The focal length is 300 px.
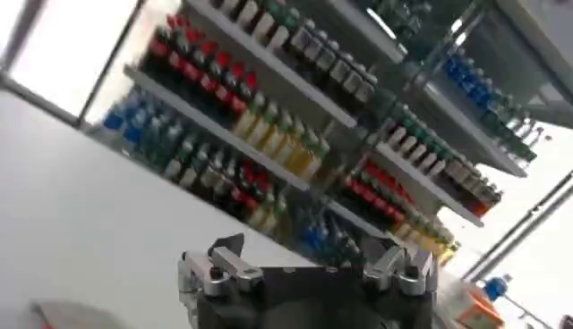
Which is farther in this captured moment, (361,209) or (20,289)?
(361,209)

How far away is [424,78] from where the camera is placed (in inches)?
46.11

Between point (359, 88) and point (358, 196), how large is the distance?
511 mm

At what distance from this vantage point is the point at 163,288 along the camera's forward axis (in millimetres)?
330

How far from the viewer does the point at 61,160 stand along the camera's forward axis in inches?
15.44

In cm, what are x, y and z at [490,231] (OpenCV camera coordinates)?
(153.3, 48.1, 221.6)

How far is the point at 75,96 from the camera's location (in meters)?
1.689

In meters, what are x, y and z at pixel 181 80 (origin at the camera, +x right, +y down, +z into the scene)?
(-0.416, -0.347, 1.156)

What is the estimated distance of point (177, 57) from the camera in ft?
3.659

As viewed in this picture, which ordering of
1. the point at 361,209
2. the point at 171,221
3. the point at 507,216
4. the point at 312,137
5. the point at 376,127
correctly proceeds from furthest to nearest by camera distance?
the point at 507,216, the point at 361,209, the point at 312,137, the point at 376,127, the point at 171,221

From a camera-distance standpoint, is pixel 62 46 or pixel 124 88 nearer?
pixel 124 88

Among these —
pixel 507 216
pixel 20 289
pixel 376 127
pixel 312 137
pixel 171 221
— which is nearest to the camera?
pixel 20 289

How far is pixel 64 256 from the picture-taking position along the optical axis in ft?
0.946

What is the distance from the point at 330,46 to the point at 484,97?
0.808m

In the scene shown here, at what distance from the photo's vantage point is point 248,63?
1478mm

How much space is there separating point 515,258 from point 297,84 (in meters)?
2.641

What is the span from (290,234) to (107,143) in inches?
33.55

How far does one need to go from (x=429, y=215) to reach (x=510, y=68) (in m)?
0.899

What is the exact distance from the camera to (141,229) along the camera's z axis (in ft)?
1.257

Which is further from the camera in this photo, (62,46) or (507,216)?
(507,216)

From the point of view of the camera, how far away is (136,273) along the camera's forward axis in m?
0.324

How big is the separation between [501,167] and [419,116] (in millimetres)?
539

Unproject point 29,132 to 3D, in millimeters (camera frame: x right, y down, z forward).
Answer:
(-349, -48, 397)
